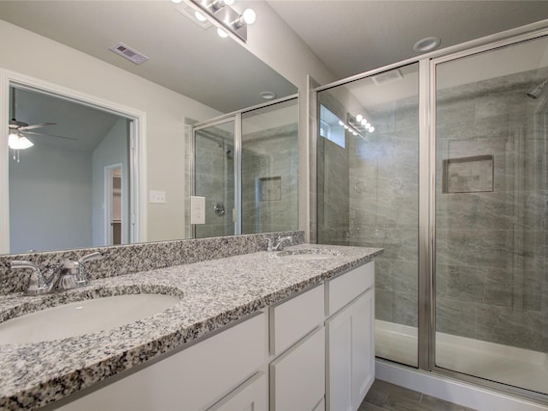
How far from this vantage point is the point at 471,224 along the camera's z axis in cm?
217

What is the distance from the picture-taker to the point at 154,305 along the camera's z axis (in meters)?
0.76

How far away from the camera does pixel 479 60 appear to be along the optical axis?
1911mm

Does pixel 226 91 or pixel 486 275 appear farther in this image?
pixel 486 275

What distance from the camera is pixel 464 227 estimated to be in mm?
2190

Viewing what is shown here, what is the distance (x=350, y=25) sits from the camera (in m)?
1.91

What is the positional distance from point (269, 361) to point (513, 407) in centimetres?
161

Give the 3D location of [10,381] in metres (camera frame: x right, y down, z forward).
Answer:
(-0.32, 0.21, 0.32)

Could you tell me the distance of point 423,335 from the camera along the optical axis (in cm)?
174

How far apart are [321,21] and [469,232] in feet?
6.49

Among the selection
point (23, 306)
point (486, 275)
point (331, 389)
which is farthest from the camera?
point (486, 275)

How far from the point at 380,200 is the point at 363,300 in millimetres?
1329

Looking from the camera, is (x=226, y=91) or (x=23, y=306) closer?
(x=23, y=306)

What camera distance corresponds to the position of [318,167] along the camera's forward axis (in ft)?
7.28

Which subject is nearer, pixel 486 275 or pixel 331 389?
pixel 331 389

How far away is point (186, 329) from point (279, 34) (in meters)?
1.94

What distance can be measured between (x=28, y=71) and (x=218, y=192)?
802 millimetres

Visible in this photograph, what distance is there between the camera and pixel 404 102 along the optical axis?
2.28 m

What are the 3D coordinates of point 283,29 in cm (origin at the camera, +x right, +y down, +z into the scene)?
(6, -123, 187)

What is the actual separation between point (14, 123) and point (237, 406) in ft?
2.99

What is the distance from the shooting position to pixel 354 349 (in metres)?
1.28

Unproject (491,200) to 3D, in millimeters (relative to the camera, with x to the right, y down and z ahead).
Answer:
(1704, -42, 2108)

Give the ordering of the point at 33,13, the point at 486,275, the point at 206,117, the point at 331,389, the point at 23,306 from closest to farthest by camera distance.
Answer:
1. the point at 23,306
2. the point at 33,13
3. the point at 331,389
4. the point at 206,117
5. the point at 486,275
